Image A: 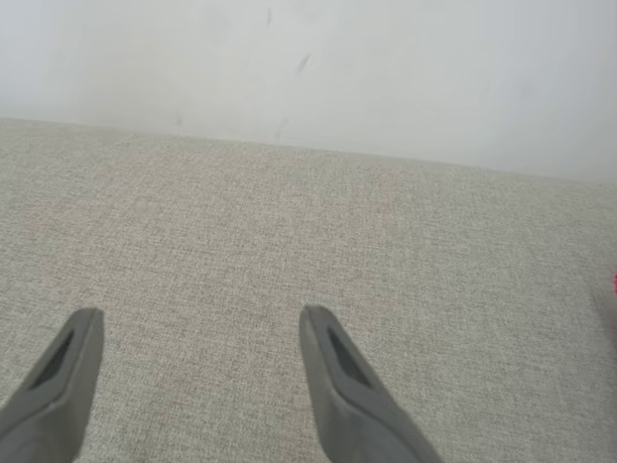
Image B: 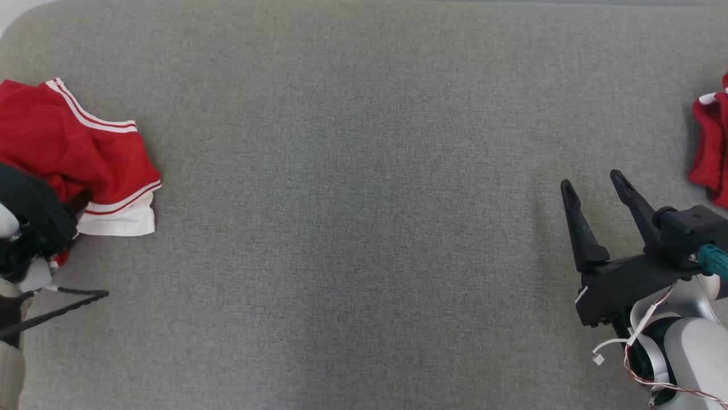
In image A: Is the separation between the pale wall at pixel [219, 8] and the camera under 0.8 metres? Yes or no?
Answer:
Yes.
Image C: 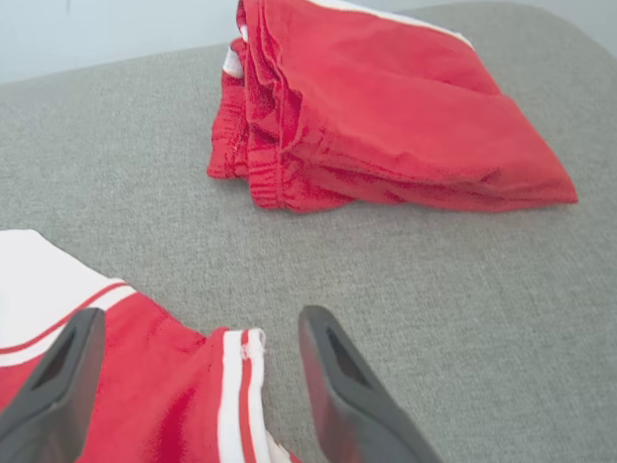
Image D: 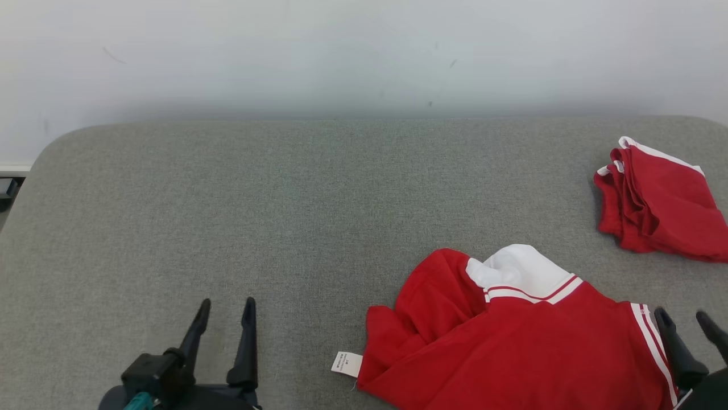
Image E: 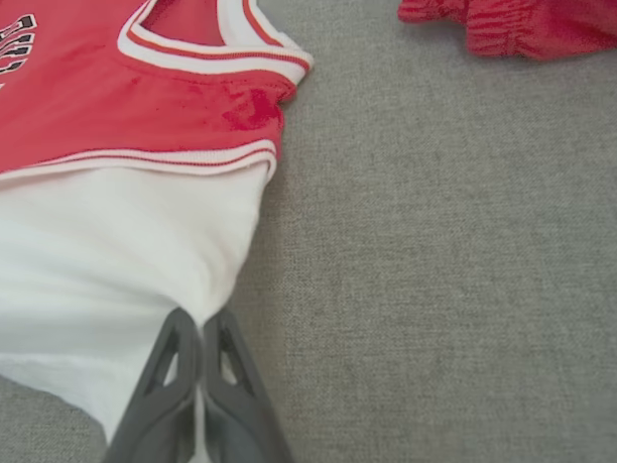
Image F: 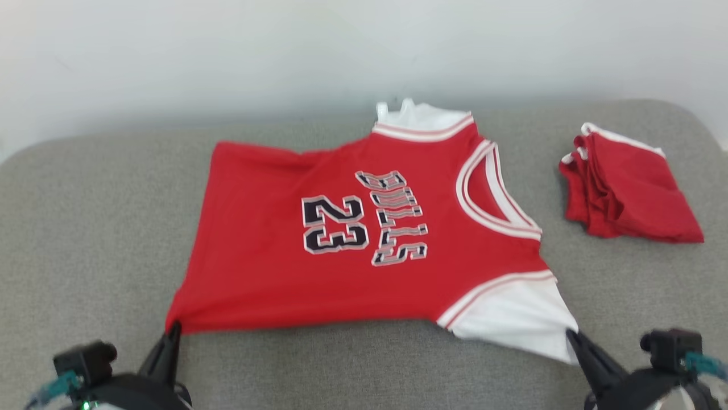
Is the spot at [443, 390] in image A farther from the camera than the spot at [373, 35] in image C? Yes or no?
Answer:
No.
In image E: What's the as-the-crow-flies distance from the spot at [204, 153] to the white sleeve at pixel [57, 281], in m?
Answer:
0.068 metres.
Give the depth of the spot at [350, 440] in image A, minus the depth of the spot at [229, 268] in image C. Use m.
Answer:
-0.152 metres.
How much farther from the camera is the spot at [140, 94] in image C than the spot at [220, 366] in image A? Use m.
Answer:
0.166 metres.
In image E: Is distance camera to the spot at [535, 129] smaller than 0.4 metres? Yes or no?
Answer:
Yes.
